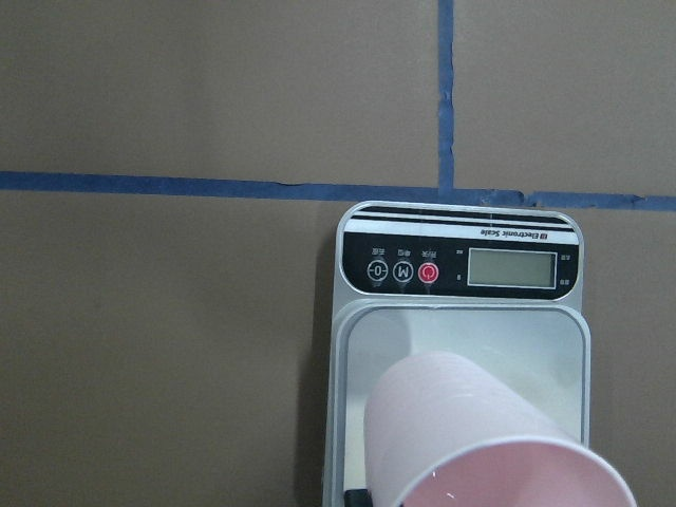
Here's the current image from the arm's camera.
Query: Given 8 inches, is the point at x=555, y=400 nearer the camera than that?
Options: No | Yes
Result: No
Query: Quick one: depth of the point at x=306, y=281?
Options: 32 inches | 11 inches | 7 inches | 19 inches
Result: 11 inches
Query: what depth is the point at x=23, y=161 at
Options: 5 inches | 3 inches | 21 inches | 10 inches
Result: 10 inches
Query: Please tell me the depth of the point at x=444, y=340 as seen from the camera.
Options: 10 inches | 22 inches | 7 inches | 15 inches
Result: 10 inches
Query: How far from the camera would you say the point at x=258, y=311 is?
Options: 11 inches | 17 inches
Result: 11 inches
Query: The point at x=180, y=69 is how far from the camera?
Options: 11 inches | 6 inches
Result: 11 inches
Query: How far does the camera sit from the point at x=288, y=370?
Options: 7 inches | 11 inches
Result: 11 inches
